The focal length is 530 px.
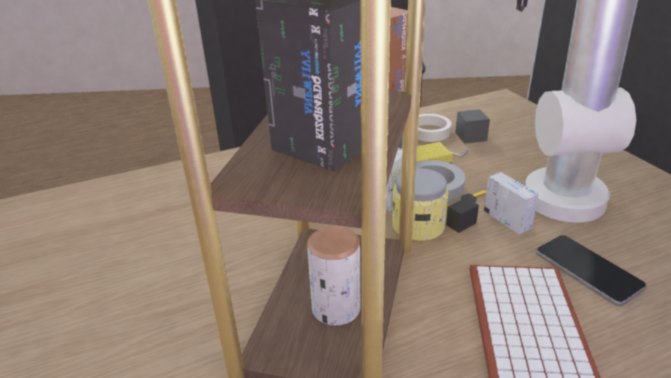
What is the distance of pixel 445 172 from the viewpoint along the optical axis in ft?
3.426

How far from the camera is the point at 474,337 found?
2.331 feet

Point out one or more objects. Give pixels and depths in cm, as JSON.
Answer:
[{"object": "box", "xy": [312, 78], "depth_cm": 51.0}, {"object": "block", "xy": [462, 214], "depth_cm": 88.2}]

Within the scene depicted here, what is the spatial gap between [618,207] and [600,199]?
66mm

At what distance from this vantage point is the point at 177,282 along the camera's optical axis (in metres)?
0.819

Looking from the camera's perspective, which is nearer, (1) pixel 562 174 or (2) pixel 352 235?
(2) pixel 352 235

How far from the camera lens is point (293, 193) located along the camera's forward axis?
20.47 inches

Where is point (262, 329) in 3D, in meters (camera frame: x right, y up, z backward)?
(-0.097, -0.187, -0.711)

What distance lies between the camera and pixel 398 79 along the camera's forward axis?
110.7cm

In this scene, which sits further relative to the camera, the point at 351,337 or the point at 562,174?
the point at 562,174

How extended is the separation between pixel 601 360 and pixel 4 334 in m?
0.799

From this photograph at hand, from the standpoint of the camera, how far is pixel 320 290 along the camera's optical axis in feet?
2.231

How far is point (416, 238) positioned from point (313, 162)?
368mm

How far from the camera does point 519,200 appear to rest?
86.8 centimetres

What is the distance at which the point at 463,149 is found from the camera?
3.763 feet

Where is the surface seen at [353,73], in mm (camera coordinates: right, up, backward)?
(18, 114, -524)

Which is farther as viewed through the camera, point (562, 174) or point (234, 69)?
point (234, 69)

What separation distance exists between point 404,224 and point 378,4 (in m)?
0.500
